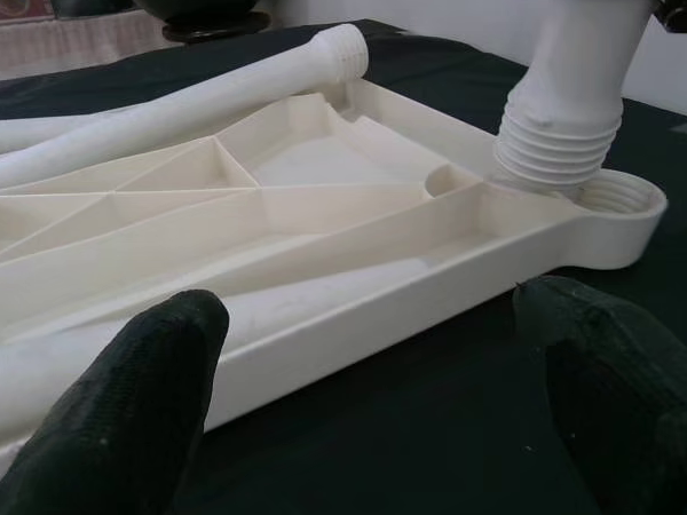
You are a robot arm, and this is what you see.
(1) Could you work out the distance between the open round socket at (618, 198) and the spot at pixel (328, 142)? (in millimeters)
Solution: approximately 215 mm
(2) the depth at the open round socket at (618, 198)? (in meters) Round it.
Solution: approximately 0.27 m
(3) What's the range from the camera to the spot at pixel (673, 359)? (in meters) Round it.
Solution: approximately 0.06 m
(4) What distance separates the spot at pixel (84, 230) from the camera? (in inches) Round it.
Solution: approximately 10 in
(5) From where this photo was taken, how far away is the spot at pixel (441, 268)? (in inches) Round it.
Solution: approximately 8 in
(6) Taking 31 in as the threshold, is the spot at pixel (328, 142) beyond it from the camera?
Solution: nope
